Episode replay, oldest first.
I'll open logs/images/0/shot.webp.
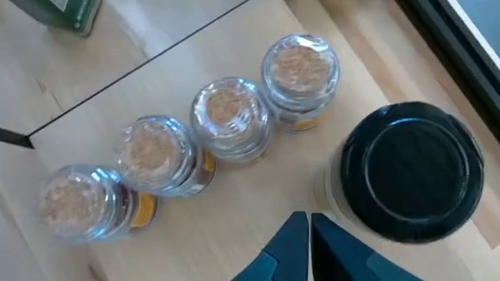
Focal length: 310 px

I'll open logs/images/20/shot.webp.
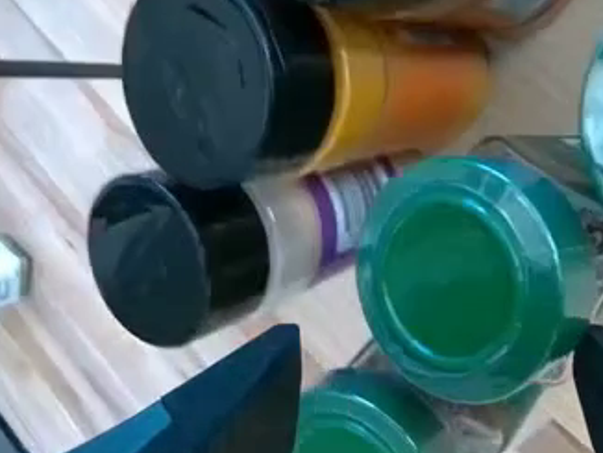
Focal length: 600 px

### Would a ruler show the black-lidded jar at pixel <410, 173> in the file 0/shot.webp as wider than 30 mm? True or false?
true

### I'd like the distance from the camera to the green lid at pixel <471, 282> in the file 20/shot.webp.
approx. 99 mm

